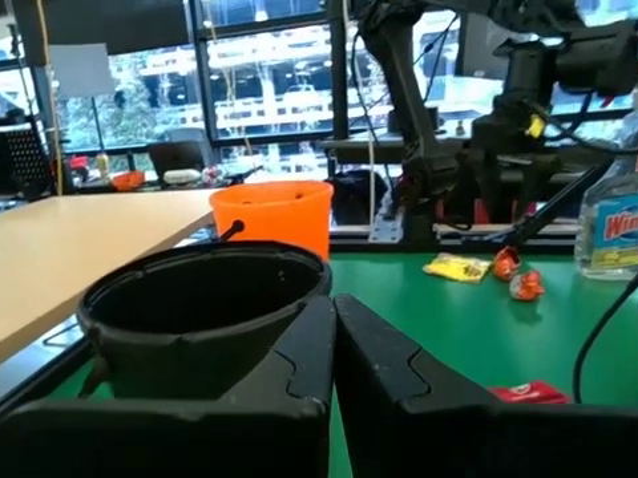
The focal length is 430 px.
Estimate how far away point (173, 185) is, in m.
2.15
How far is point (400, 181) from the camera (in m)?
0.70
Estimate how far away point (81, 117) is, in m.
3.62
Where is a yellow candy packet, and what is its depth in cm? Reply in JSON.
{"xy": [464, 270], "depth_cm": 60.8}
